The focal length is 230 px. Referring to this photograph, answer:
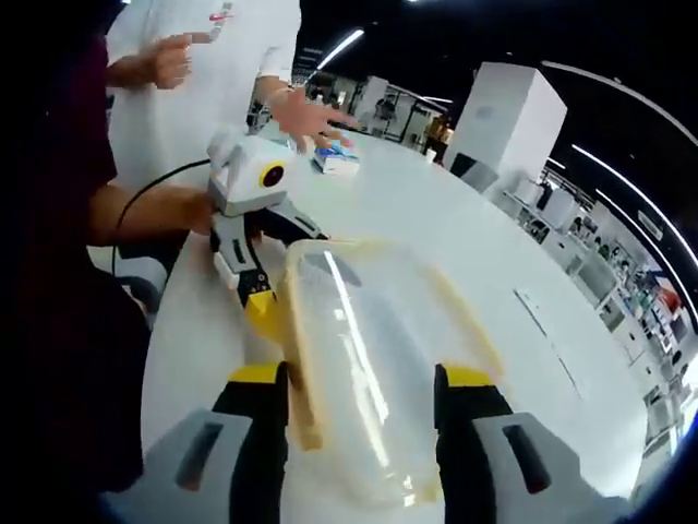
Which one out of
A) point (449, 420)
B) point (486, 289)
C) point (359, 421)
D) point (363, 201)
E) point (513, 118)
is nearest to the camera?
point (449, 420)

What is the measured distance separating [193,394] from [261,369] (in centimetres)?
11.5

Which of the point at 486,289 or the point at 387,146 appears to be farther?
the point at 387,146

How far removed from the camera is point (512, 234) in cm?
77.7

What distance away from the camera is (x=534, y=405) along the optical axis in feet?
0.670

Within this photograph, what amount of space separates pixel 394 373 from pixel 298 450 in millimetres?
119

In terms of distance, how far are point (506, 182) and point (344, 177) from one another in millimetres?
2892

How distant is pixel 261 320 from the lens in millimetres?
162

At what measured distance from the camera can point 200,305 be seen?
0.647 feet

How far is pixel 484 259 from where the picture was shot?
48.7 centimetres

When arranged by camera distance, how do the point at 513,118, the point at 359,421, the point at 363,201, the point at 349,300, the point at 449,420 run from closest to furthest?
1. the point at 449,420
2. the point at 359,421
3. the point at 349,300
4. the point at 363,201
5. the point at 513,118

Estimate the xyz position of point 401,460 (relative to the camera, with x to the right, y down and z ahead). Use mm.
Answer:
(33, 164, 141)

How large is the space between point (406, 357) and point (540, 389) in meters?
0.235

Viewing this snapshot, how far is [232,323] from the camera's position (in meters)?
0.198

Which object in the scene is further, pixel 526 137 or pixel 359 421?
pixel 526 137

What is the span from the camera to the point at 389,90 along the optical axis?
4.713 m

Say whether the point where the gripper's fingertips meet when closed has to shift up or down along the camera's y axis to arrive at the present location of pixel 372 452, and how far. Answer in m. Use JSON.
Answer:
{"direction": "down", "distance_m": 0.098}

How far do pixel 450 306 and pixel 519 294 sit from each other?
13.37 inches

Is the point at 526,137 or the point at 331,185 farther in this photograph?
the point at 526,137

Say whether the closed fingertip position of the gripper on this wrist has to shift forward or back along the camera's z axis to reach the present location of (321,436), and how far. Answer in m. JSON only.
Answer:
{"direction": "back", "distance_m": 0.045}

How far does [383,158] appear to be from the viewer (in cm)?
100.7

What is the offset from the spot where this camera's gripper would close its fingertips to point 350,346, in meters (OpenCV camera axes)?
(-0.023, 0.026, 0.094)

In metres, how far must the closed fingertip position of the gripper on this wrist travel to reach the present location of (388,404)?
0.092

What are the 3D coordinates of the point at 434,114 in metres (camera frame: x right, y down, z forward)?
(1.869, -3.921, 4.825)

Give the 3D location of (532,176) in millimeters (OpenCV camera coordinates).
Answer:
(2528, -1326, 2544)

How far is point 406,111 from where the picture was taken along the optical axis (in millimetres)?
4933

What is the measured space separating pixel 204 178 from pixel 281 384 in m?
0.514
